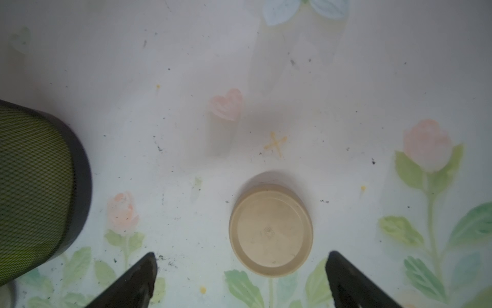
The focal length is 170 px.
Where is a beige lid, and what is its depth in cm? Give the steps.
Location: (270, 226)
Edge pixels: (231, 245), (309, 217)
Size in pixels = sqrt((309 - 231)^2 + (245 - 217)^2) = 83 px
Physical size ≈ 8.2 cm
Depth = focal length * physical size / size in pixels = 170 * 8.2 / 83 = 16.8 cm
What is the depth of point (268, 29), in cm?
18.3
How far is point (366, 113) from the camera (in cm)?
17.4
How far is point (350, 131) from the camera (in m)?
0.176
